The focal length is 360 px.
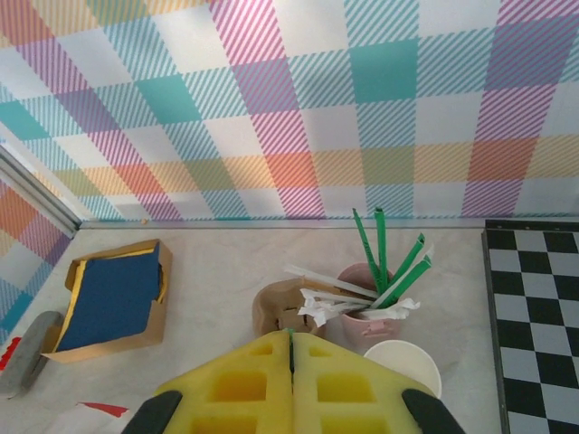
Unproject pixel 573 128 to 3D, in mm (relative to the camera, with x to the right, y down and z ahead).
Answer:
(417, -130, 510)

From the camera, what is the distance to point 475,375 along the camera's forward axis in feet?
1.630

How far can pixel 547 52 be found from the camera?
0.439 metres

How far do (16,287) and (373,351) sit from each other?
849 millimetres

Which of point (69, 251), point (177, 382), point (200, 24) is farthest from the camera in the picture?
point (69, 251)

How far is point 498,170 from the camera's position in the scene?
1.932 ft

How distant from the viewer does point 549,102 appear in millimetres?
486

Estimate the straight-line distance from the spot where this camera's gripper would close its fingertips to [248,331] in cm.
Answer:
55.9

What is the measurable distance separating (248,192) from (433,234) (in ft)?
1.228

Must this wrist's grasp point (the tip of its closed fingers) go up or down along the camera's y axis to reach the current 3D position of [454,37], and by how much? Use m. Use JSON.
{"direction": "up", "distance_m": 0.263}

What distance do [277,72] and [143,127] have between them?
28.9cm

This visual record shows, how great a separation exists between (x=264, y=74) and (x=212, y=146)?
191 millimetres

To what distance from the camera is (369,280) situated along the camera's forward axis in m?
0.549

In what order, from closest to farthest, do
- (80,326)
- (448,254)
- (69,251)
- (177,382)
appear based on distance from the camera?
(177,382) < (448,254) < (80,326) < (69,251)

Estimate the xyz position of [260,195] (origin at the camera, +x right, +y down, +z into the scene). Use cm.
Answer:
(-5.3, -4.7, 75.0)

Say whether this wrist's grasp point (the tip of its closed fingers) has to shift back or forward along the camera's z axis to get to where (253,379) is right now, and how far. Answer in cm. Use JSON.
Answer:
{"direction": "back", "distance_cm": 2.4}

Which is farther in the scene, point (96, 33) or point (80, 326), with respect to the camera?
point (80, 326)

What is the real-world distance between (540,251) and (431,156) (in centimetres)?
22.1

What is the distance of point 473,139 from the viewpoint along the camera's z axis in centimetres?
55.3

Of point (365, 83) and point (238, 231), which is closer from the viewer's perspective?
point (365, 83)

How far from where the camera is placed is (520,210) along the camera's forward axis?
64.7cm

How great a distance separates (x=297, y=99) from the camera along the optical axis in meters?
0.553

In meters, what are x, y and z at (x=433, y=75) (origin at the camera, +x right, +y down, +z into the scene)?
(0.204, -0.197, 0.486)

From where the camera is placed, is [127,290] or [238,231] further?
[238,231]

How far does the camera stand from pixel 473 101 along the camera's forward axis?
0.504 meters

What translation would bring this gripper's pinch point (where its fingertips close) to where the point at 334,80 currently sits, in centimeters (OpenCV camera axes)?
(7.0, -23.6, 42.4)

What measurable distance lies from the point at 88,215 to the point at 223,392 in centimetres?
100.5
